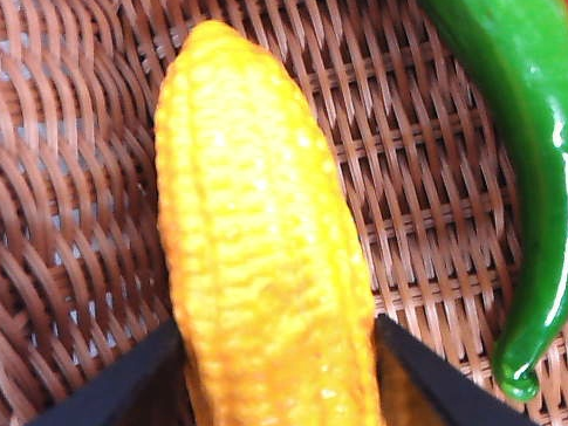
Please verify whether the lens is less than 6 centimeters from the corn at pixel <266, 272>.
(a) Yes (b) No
b

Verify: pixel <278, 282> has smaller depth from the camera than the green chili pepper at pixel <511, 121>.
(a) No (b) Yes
b

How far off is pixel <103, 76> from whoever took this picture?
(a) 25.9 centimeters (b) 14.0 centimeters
b

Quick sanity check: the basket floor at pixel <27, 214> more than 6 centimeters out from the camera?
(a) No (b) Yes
b

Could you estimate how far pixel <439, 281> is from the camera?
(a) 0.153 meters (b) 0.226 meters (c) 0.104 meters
a

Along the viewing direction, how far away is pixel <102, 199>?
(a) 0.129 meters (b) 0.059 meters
a

